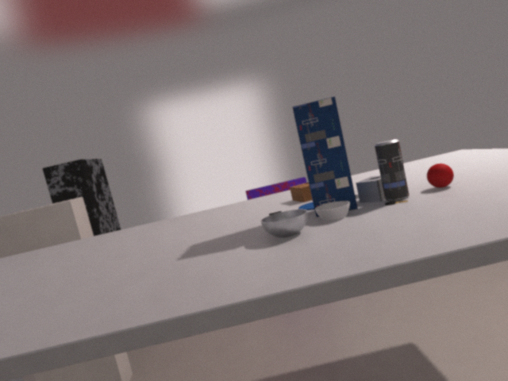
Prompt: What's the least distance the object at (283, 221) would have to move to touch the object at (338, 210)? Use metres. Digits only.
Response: 0.037

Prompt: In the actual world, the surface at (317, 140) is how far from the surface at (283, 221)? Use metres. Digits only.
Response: 0.231

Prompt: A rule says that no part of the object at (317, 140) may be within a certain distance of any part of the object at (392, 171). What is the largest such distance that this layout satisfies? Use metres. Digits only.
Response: 0.067

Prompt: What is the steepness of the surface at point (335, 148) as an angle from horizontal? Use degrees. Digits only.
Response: 90

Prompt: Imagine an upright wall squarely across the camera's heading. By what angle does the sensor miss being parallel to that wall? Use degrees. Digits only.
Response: 6

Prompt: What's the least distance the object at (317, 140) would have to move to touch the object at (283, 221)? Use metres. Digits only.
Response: 0.078

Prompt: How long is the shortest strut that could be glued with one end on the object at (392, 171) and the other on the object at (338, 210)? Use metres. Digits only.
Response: 0.099

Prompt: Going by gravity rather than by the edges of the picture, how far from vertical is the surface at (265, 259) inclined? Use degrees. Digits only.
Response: 90

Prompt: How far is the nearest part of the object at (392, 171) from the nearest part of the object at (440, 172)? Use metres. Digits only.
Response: 0.056

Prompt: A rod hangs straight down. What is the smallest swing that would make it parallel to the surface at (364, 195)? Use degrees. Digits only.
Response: 0

